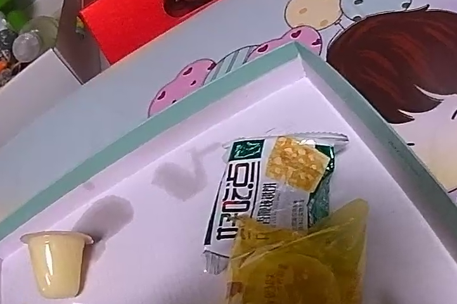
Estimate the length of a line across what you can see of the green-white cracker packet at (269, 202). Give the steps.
Actual size: about 5.5 cm
Edge pixels: (217, 190), (328, 216)
Apparent size = sqrt((328 - 217)^2 + (216 - 190)^2) = 114 px
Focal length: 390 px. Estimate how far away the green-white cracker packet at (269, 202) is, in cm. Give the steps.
Depth = focal length * actual size / apparent size = 390 * 5.5 / 114 = 18.8 cm
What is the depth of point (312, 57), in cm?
23.1
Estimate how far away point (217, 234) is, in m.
0.180
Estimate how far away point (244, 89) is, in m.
0.253
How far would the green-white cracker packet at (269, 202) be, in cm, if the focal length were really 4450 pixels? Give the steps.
Depth = focal length * actual size / apparent size = 4450 * 5.5 / 114 = 214.7 cm
